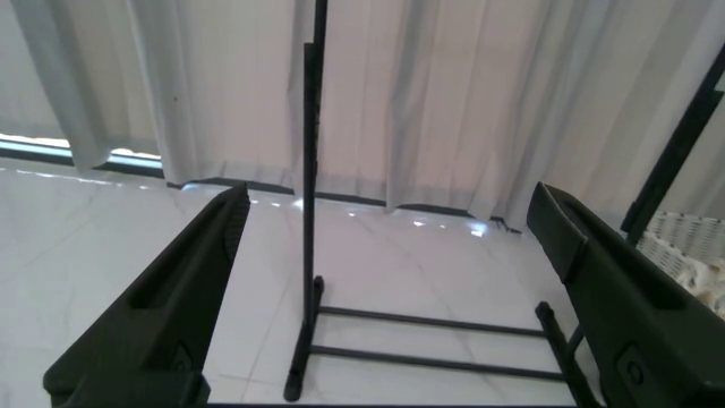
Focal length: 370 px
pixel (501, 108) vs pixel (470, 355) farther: Pixel (501, 108).
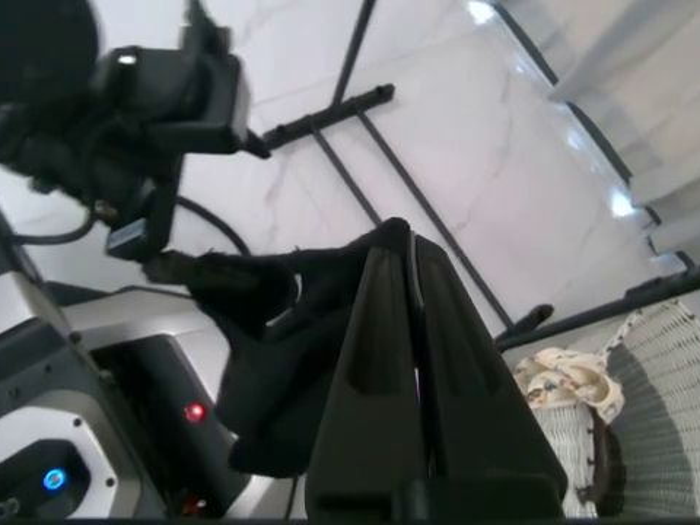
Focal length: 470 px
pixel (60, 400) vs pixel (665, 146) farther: Pixel (665, 146).
